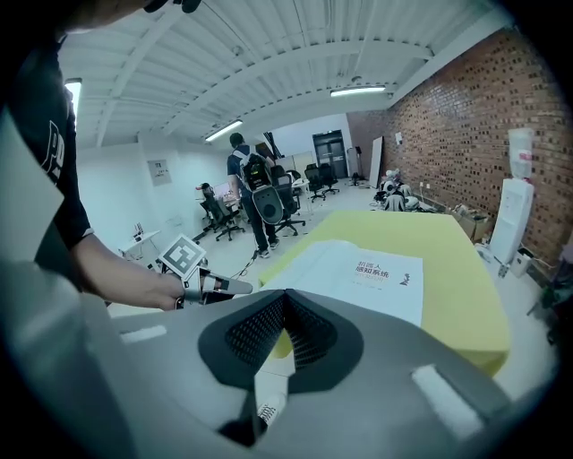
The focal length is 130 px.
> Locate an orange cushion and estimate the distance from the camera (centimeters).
No orange cushion in view, so I can't say.
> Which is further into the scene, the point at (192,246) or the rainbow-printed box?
I can't find the rainbow-printed box in this picture.
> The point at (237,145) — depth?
That's 157.7 centimetres.
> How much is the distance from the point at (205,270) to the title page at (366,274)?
Approximately 33.9 centimetres.
